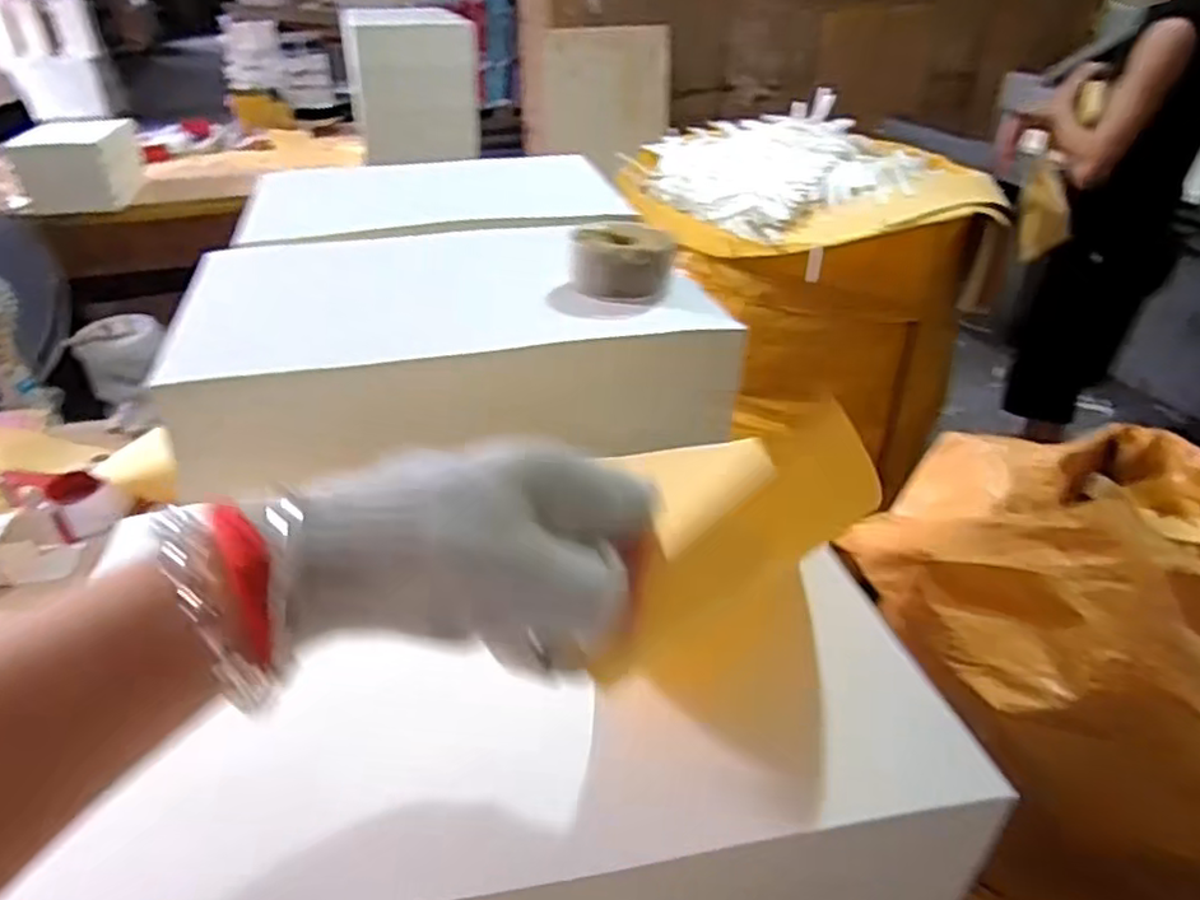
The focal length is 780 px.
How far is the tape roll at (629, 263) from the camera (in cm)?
60.1
